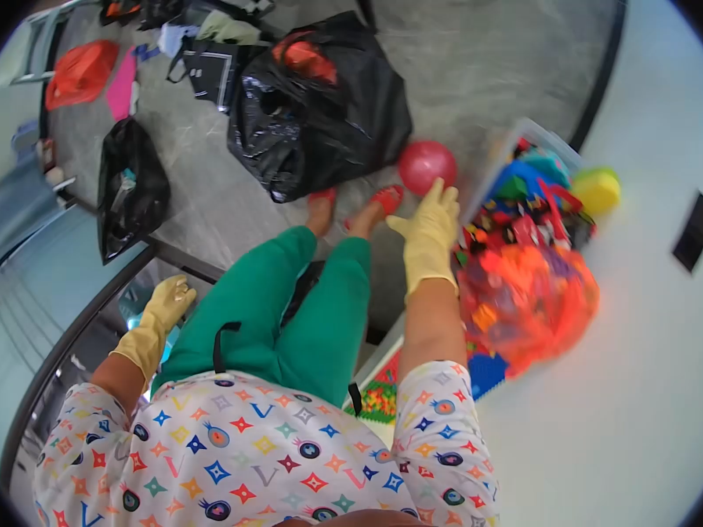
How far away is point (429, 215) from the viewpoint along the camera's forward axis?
49.7 centimetres

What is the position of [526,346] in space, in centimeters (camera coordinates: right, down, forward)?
(38.5, 18.3, 48.3)

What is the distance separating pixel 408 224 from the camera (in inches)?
20.35

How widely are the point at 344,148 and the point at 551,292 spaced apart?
0.62 m

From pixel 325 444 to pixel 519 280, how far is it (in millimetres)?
437

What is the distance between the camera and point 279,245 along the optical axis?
2.140 ft

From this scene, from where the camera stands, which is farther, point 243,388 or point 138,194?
point 138,194

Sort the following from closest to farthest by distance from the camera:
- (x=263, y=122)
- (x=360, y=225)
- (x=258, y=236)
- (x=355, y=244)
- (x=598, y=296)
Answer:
1. (x=598, y=296)
2. (x=263, y=122)
3. (x=355, y=244)
4. (x=360, y=225)
5. (x=258, y=236)

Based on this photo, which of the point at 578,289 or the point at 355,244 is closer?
the point at 578,289

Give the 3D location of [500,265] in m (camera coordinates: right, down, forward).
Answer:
(0.289, 0.003, 0.465)

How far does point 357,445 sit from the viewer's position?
0.21 m

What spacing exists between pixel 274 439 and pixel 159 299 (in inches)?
15.15

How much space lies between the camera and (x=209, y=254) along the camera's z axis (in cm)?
119.5

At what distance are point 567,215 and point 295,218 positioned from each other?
0.94 metres

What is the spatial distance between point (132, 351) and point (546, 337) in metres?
0.76

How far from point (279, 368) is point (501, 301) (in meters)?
0.43

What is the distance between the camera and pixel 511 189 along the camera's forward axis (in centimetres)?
55.6

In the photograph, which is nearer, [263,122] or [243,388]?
[243,388]

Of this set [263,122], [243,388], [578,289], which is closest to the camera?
[243,388]

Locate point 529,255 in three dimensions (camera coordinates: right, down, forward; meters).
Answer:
(0.336, -0.017, 0.429)

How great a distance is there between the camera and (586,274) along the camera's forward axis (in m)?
0.39

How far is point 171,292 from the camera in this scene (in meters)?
0.45

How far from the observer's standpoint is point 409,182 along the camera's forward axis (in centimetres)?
75.4
